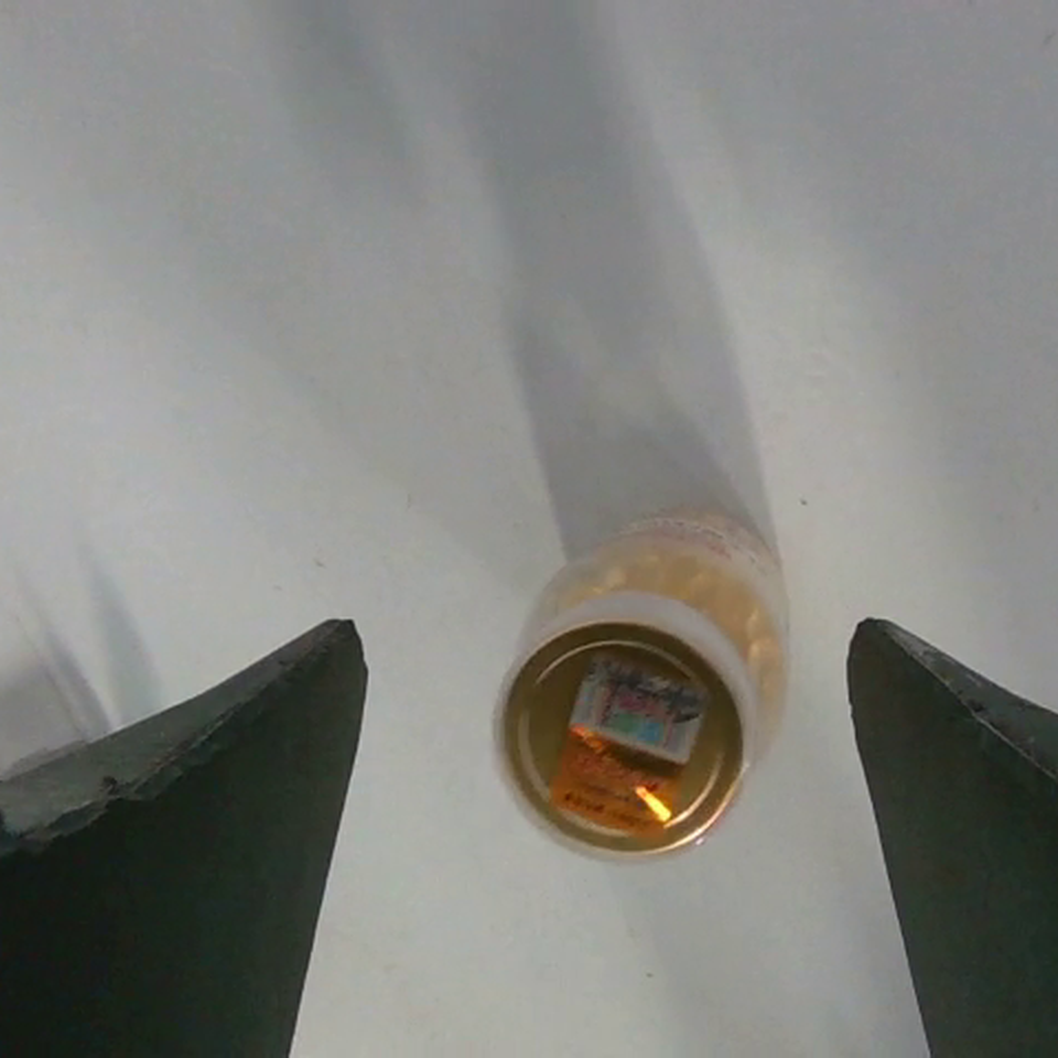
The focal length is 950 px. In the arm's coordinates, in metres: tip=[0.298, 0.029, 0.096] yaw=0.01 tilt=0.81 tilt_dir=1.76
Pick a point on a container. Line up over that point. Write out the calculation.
Container: at (644, 684)
Going straight down, the gripper lands at: (606, 642)
Error right in the image ≈ 0.008 m
Error up in the image ≈ -0.004 m
Image right, in the arm's axes = (cos(yaw), sin(yaw)) = (cos(0.01), sin(0.01)) = (1.000, 0.010)
Image up, in the arm's axes = (-sin(yaw), cos(yaw)) = (-0.010, 1.000)
Move = error right · image right + error up · image up = 0.008 · (1.000, 0.010) + (-0.004) · (-0.010, 1.000) = (0.008, -0.004) m
Target = tip + move = (0.298, 0.029) + (0.008, -0.004) = (0.306, 0.025) m
Length of the move = √(0.008² + (-0.004)²) = 0.009 m
Lined up before moving (within 0.02 m)? 0.009 < 0.02, so yes
